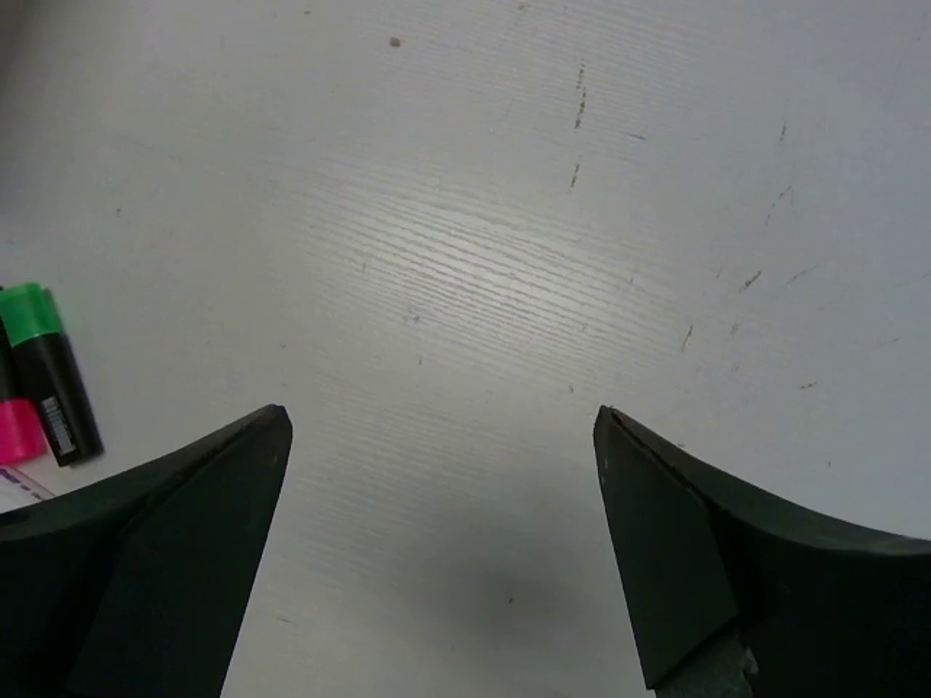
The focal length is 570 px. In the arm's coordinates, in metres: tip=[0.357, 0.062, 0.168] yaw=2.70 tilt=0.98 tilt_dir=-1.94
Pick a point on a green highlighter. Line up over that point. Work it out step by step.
Green highlighter: pixel (47, 371)
Where the gripper would land: (484, 414)
Offset right in the picture ≈ -0.244 m
Offset up in the picture ≈ 0.022 m
Picture right, in the arm's axes = (cos(yaw), sin(yaw)) = (cos(2.70), sin(2.70)) = (-0.904, 0.427)
Picture up, in the arm's axes = (-sin(yaw), cos(yaw)) = (-0.427, -0.904)
Move = offset right × picture right + offset up × picture up = -0.244 × (-0.904, 0.427) + 0.022 × (-0.427, -0.904) = (0.211, -0.124) m
Target = tip + move = (0.357, 0.062) + (0.211, -0.124) = (0.568, -0.062) m
Length of the move = √(0.211² + (-0.124)²) = 0.245 m
Lined up before moving (within 0.02 m)? 0.245 ≥ 0.02, so no
